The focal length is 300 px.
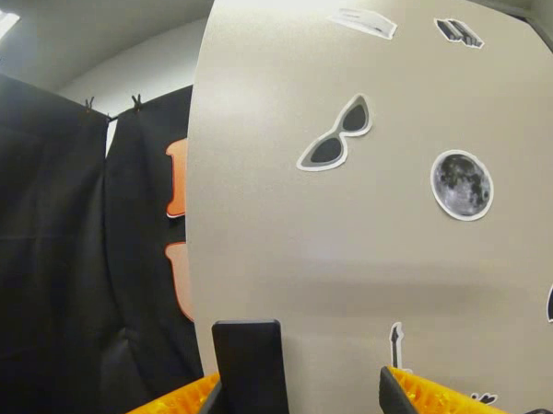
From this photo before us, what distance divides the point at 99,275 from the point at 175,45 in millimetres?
1405

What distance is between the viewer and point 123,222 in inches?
39.94

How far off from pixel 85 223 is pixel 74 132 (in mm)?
434

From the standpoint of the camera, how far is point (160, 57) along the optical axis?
1.41 m

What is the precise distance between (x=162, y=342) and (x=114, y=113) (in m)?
1.24

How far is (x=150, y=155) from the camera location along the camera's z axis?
1060 millimetres

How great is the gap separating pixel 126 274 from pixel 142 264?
0.08m

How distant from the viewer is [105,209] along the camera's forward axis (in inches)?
41.44

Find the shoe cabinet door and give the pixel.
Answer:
[394,255]

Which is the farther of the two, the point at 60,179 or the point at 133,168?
the point at 133,168

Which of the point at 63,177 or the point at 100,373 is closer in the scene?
the point at 100,373

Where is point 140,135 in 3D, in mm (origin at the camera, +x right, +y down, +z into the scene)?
(-551, -345, 1113)

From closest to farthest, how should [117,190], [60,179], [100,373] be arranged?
[100,373] < [60,179] < [117,190]

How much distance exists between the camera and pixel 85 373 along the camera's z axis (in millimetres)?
705

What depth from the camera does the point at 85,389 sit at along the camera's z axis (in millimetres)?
671

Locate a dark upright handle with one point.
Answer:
[258,402]

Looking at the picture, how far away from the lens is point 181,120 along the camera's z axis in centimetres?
105.5

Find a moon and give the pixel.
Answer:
(461, 185)

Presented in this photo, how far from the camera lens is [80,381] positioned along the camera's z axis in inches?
26.57

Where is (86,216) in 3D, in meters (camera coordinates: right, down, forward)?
(-0.709, 0.012, 0.967)
